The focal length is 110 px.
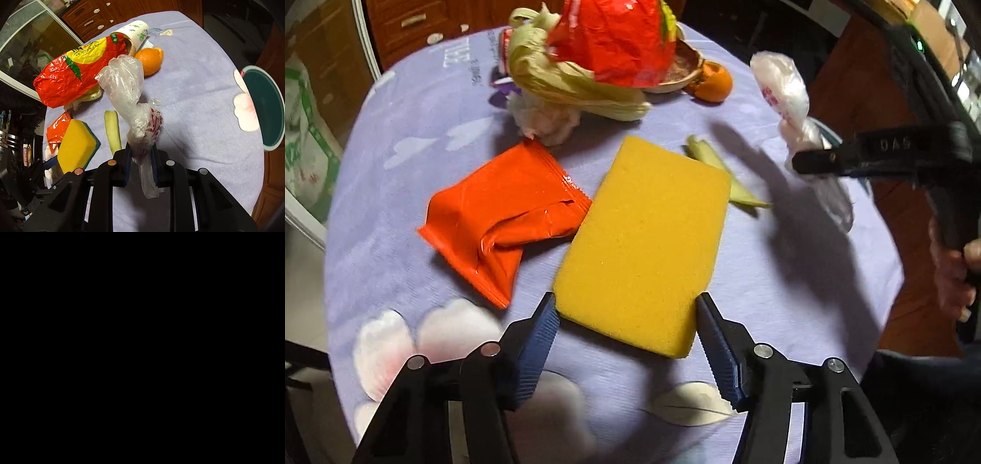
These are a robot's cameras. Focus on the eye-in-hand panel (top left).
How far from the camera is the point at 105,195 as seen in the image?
1.80 inches

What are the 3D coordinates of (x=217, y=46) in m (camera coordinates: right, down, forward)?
(0.165, -0.148, 0.157)

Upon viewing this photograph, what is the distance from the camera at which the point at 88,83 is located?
0.159 metres

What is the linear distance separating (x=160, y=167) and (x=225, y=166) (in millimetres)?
114

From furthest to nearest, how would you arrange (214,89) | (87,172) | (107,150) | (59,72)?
(107,150)
(214,89)
(59,72)
(87,172)

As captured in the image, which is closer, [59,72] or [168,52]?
[59,72]

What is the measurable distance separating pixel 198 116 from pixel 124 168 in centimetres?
12.2

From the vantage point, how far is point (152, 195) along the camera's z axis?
0.092 metres

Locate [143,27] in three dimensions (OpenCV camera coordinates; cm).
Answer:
(0.6, -18.6, 17.7)

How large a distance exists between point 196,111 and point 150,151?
0.295 feet

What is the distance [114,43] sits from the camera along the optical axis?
0.505 feet

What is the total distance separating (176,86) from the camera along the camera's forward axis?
16.6 cm

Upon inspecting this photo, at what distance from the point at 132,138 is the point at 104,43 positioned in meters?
0.154

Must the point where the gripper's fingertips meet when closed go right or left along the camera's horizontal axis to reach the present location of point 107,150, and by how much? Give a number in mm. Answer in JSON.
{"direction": "left", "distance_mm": 57}

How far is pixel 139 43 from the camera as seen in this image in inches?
7.04

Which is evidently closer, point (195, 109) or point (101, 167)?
point (101, 167)

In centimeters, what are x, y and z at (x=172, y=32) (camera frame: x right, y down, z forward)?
(8.0, -20.5, 20.6)

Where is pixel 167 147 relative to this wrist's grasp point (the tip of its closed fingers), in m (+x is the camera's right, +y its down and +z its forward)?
(0.035, 0.007, 0.015)

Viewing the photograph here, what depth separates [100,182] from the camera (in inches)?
2.14

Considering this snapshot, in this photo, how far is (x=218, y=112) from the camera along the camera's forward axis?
5.17 inches

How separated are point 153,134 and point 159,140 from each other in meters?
0.049

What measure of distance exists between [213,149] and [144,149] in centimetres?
9.8

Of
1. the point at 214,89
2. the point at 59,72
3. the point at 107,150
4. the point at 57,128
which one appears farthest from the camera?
the point at 57,128

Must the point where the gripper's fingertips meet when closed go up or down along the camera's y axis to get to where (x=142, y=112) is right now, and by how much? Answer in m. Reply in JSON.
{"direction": "up", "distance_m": 0.039}

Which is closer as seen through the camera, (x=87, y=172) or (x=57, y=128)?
(x=87, y=172)

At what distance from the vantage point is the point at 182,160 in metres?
0.131

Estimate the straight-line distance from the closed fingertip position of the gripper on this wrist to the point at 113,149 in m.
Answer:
0.061
